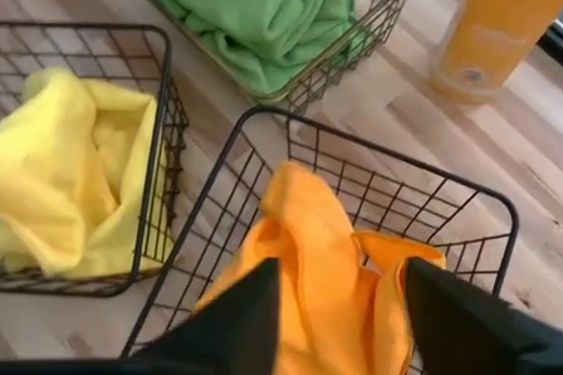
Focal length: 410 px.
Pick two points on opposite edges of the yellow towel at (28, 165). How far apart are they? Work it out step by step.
Real size ≈ 17.2 cm
Edge pixels: (11, 268), (45, 70)
Apparent size = √((45 − 11)² + (268 − 70)²) = 201 px
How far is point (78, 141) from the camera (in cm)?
35.3
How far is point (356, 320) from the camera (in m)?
0.33
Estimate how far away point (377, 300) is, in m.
0.31
